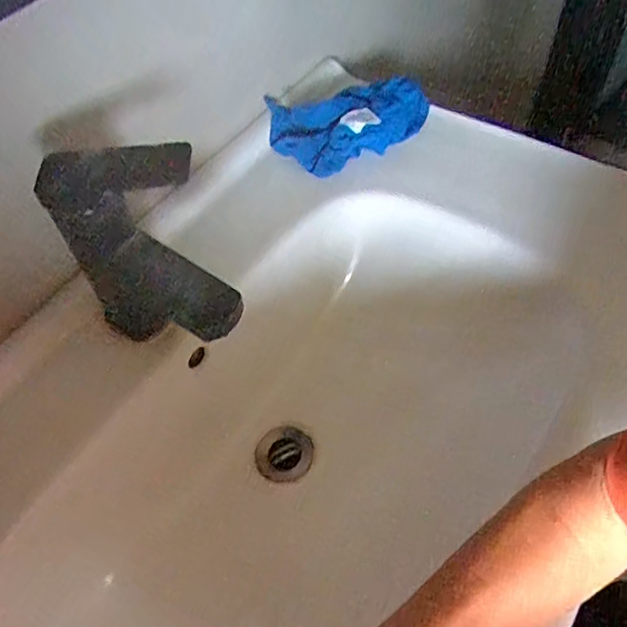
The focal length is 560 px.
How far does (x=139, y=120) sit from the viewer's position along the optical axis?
641 millimetres

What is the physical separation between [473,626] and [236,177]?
0.52 metres

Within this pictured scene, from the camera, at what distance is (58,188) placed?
39.4 centimetres

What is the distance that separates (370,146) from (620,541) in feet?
1.49

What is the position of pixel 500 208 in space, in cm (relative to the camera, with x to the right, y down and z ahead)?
(21.0, -11.8, 62.9)

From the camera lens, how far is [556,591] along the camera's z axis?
0.30 meters

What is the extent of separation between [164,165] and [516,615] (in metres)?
0.35

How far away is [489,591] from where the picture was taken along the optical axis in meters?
0.30

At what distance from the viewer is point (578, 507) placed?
0.30 metres

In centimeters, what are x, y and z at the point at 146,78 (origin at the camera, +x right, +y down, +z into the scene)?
(-18.8, -26.4, 62.8)

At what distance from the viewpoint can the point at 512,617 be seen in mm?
299

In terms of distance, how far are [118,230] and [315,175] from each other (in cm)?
27.8

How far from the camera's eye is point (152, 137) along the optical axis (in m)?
0.65

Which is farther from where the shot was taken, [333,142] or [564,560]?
[333,142]

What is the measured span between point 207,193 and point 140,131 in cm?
10.2

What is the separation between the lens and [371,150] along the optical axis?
623 millimetres

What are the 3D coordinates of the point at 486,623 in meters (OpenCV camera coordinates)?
(0.091, 0.164, 0.295)

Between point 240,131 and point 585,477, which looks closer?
point 585,477

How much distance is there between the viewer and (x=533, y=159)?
62.7 centimetres

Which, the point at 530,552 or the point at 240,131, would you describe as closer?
the point at 530,552

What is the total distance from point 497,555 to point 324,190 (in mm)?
416
